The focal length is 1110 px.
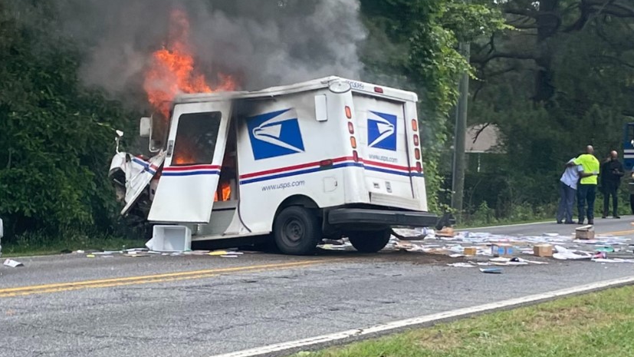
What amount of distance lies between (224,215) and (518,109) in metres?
24.5

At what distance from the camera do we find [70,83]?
17.2 metres

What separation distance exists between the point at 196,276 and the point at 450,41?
13469 mm

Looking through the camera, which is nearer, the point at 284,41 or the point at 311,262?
the point at 311,262

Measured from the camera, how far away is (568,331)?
815cm

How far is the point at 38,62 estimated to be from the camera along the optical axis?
55.2 ft

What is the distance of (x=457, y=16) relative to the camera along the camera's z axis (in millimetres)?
25172

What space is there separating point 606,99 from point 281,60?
2283 cm

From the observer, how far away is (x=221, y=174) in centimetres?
1530

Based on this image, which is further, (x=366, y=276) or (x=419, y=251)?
(x=419, y=251)

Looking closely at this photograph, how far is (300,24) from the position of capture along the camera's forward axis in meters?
18.0

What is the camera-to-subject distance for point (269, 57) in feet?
55.9

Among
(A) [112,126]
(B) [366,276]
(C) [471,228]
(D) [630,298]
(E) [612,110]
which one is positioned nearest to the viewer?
(D) [630,298]

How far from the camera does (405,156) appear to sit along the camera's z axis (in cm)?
1511

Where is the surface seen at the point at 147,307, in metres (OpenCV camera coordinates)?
(-1.41, 1.07, 9.25)

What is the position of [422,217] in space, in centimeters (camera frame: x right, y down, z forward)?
(141, 52, 1487)

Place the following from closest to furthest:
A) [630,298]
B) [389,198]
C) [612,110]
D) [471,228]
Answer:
[630,298] → [389,198] → [471,228] → [612,110]

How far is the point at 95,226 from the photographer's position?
18.5 metres

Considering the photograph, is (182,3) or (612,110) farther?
(612,110)

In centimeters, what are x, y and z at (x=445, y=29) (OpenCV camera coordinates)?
(280, -325, 2431)

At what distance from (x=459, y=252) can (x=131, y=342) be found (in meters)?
8.40

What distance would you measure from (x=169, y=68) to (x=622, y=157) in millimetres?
23618

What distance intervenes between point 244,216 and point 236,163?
0.73 meters
